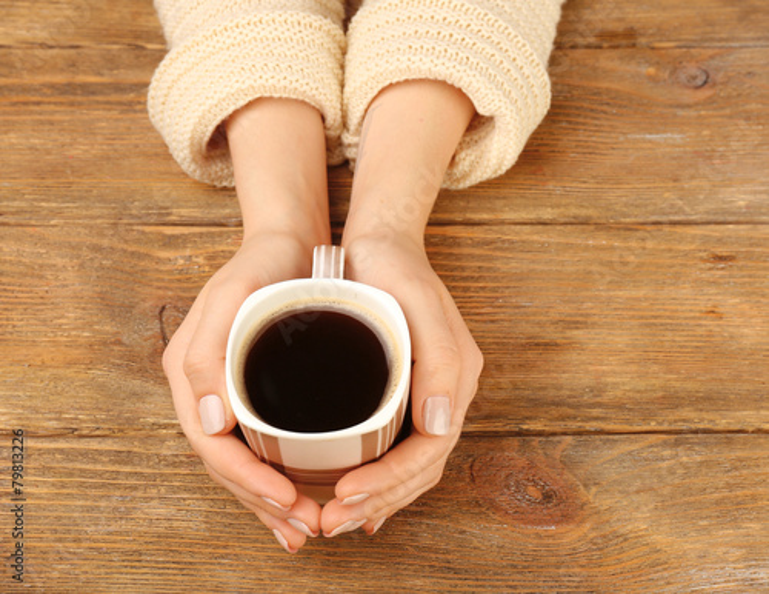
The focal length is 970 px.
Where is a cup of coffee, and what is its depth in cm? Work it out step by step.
Location: (319, 373)
Opposite edges: (316, 499), (325, 246)
Apparent size = sqrt((325 - 316)^2 + (499 - 246)^2) = 253 px
Actual size ≈ 11.9 cm
Distance = focal length * actual size / apparent size = 970 * 11.9 / 253 = 45.6 cm
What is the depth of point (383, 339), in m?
0.462
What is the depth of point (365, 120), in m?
0.604
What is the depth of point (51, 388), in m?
0.560
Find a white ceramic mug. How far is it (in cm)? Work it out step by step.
Location: (340, 443)
Opposite edges: (319, 499), (325, 246)
Apparent size = sqrt((325 - 319)^2 + (499 - 246)^2) = 253 px
Actual size ≈ 11.7 cm
Distance = focal length * actual size / apparent size = 970 * 11.7 / 253 = 44.9 cm
